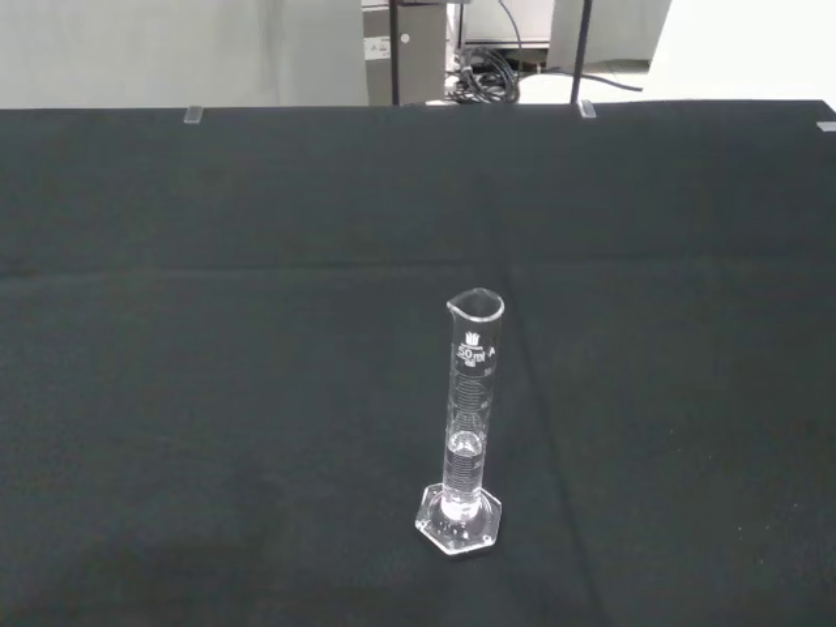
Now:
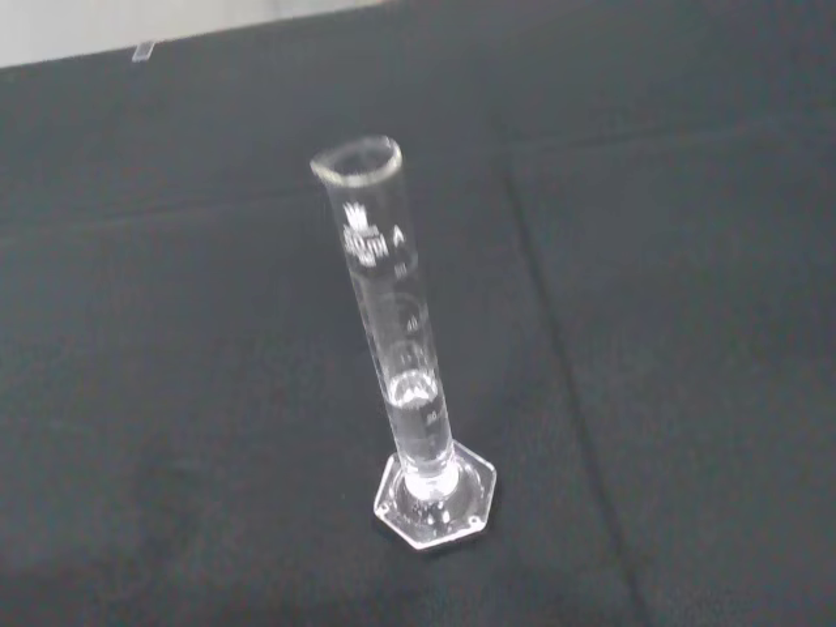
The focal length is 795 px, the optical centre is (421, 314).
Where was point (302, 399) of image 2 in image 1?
[355, 436]
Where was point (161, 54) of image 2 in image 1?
[210, 119]
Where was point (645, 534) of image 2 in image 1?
[602, 557]
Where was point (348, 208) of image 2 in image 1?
[468, 333]
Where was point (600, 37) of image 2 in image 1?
[575, 169]
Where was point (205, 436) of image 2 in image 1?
[282, 458]
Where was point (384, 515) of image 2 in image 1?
[423, 528]
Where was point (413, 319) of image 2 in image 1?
[486, 401]
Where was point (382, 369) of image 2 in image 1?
[450, 426]
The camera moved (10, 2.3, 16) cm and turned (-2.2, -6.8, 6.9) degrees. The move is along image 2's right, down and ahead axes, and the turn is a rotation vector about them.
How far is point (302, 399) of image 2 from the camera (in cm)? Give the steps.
In image 1: (355, 436)
Lens distortion: small
Corrected for the turn = (355, 436) rotated by (2.2, 6.8, -6.9) degrees = (463, 406)
Shift in x = 463 - 302 = 161 px
Pixels from centre = 463 - 421 = 42 px
Depth = (focal length * move right - pixels from centre * move ahead) / shift = (795 * 10 - 42 * 16) / 161 = (7950 - 672) / 161 = 7278 / 161 = 45.2 cm
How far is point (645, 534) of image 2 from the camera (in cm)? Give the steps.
In image 1: (602, 557)
Lens distortion: small
Corrected for the turn = (602, 557) rotated by (2.2, 6.8, -6.9) degrees = (729, 503)
Shift in x = 729 - 645 = 84 px
Pixels from centre = 729 - 421 = 308 px
Depth = (focal length * move right - pixels from centre * move ahead) / shift = (795 * 10 - 308 * 16) / 84 = (7950 - 4928) / 84 = 3022 / 84 = 36.0 cm
